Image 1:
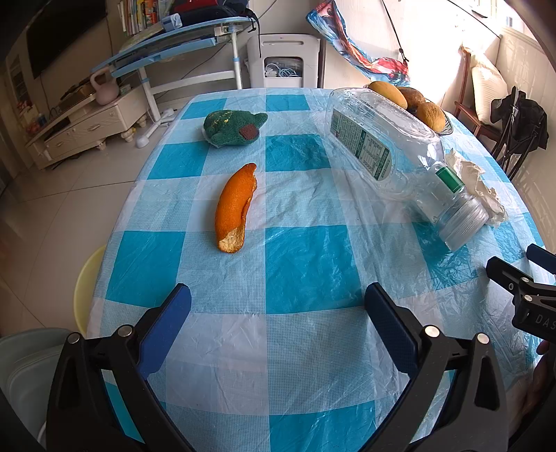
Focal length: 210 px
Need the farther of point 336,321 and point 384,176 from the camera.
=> point 384,176
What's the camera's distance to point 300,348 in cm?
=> I'd estimate 9.5 centimeters.
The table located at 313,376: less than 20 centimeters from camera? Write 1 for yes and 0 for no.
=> 1
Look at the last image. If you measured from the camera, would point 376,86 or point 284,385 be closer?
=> Point 284,385 is nearer.
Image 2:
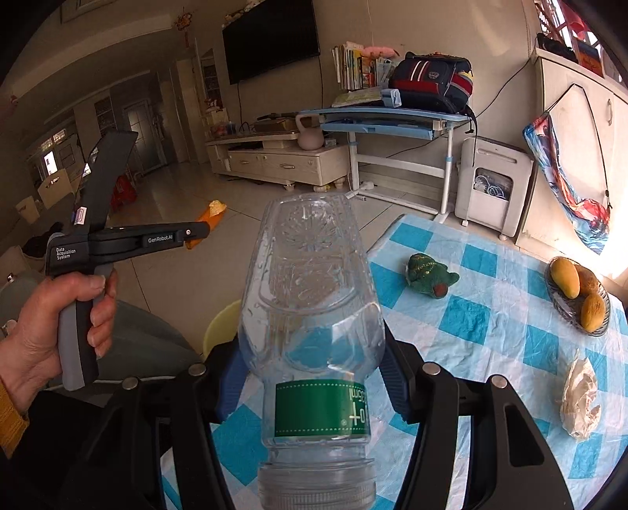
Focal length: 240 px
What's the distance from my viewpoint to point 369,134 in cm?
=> Approximately 136.7 centimeters.
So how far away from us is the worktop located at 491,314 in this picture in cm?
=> It's roughly 21.6 centimeters from the lens.
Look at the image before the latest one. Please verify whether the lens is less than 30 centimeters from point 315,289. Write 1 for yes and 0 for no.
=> 1
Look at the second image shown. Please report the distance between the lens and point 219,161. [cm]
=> The camera is 213.4 centimeters from point 219,161.
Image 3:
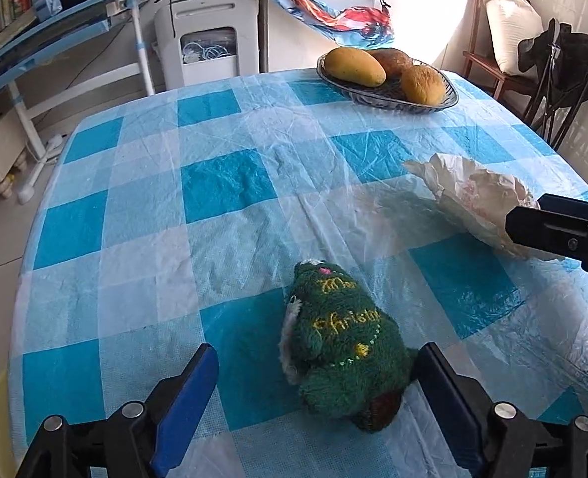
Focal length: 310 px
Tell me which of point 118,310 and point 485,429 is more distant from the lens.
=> Point 118,310 is more distant.
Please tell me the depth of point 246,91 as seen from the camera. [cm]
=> It's 27.1 centimeters away.
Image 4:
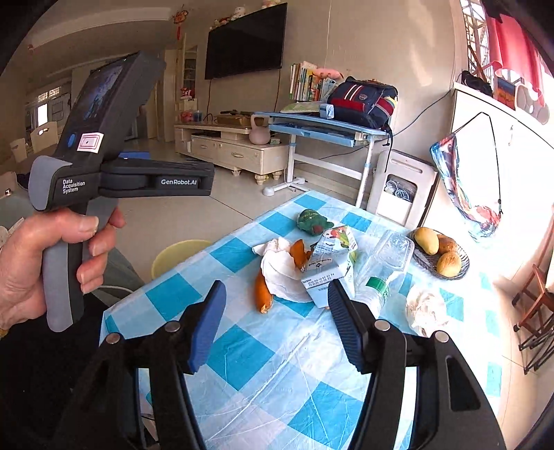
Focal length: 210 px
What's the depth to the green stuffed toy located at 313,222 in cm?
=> It's 36.8 centimeters away.
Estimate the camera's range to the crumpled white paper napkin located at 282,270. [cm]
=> It's about 28.0 centimeters away.
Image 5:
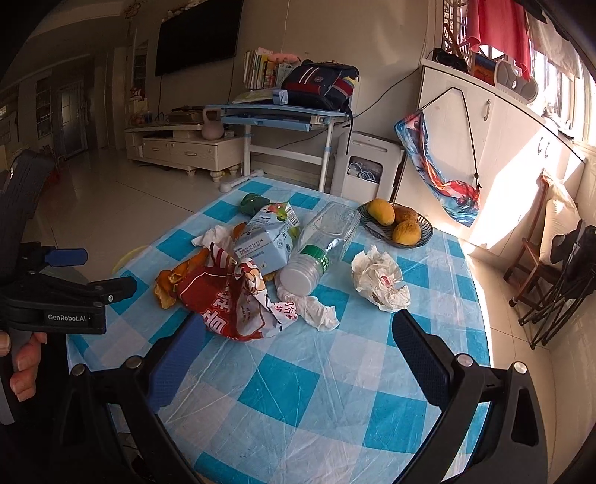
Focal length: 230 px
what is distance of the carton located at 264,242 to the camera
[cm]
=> Around 22.5 centimeters.
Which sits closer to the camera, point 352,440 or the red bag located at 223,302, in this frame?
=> Point 352,440 is nearer.
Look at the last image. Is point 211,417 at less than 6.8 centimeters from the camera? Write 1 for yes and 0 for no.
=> 0
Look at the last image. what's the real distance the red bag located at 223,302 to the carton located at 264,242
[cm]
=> It's about 7.2 centimeters.
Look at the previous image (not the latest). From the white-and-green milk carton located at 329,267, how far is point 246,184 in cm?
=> About 152.2 centimeters.
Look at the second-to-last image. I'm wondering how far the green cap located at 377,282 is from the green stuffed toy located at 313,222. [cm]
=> Looks like 16.8 centimeters.
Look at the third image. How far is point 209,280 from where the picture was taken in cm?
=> I'd say 14.3 centimeters.
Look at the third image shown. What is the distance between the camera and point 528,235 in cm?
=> Close to 11.1 centimeters.
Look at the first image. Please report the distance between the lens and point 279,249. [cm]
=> Point 279,249 sits about 13.0 centimeters away.
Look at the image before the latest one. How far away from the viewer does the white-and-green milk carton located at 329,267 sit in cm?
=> The white-and-green milk carton located at 329,267 sits about 20.5 centimeters away.
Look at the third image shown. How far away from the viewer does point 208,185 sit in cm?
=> Around 18.7 centimeters.
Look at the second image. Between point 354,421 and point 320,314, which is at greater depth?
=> That would be point 320,314.
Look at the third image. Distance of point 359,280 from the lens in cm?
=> Its depth is about 14.4 centimeters.
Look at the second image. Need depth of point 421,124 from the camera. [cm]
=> Roughly 77.8 centimeters.
